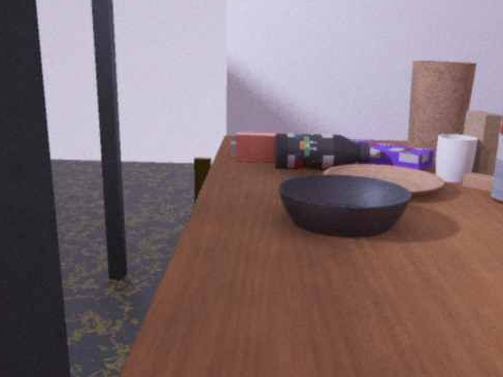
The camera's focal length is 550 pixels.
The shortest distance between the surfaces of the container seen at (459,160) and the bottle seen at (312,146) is 92 millimetres.
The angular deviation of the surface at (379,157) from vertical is 0°.
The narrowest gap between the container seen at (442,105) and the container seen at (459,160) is 130 millimetres.
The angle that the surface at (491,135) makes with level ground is 90°.
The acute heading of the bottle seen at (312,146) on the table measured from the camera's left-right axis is 2°.
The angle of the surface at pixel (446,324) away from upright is 90°.
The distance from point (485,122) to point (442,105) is 167 millimetres.
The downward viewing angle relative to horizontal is 14°.
